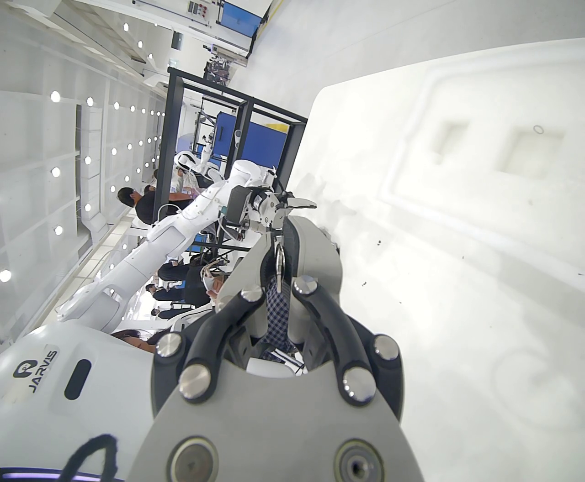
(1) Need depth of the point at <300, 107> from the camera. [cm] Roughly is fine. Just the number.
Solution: 221
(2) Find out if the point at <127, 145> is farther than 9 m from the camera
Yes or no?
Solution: no
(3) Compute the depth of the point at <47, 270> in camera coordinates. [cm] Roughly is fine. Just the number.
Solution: 366
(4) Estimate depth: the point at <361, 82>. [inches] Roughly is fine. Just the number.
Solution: 19
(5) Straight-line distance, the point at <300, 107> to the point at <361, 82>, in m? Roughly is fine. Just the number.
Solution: 1.96
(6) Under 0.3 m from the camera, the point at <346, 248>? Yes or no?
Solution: no
